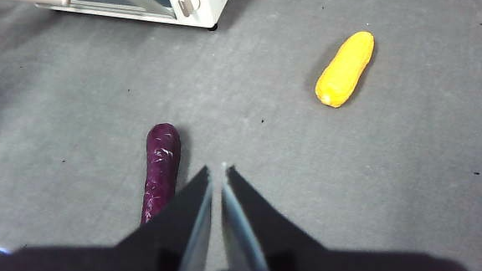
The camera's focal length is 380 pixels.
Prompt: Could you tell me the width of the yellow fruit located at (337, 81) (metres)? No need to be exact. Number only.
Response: 0.04

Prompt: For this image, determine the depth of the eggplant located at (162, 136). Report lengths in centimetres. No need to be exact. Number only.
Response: 47

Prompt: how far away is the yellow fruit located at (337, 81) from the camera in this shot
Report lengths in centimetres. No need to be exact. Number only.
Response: 47

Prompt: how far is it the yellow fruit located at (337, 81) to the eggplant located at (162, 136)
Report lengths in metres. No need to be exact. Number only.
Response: 0.23

